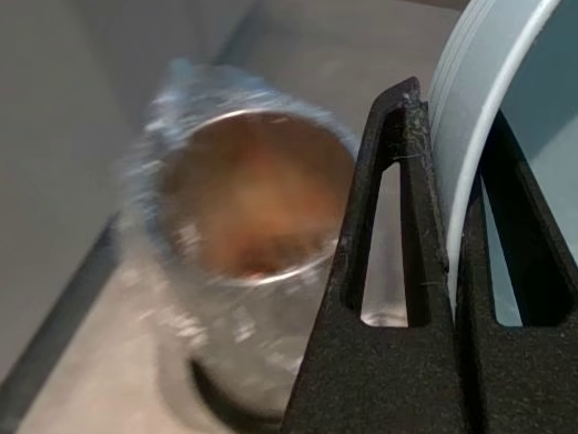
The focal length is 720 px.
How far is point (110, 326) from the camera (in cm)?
85.5
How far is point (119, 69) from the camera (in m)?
0.785
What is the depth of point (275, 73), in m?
1.122
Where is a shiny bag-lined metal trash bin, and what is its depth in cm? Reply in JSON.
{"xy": [237, 220], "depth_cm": 75.4}
